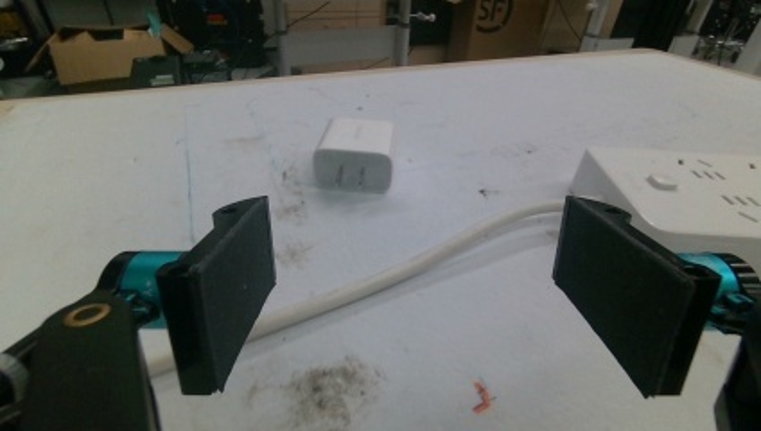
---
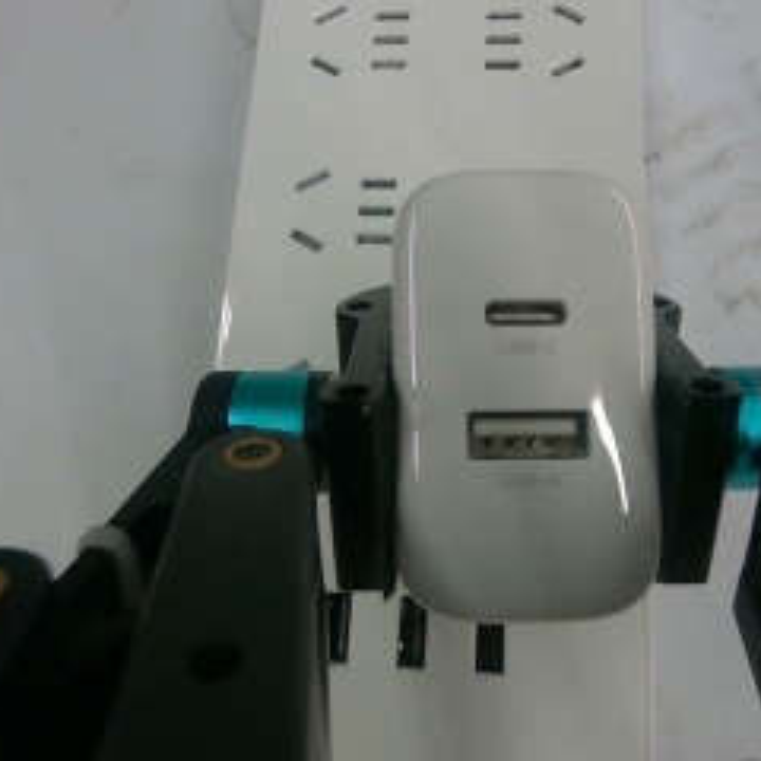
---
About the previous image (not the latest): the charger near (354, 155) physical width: 44 mm
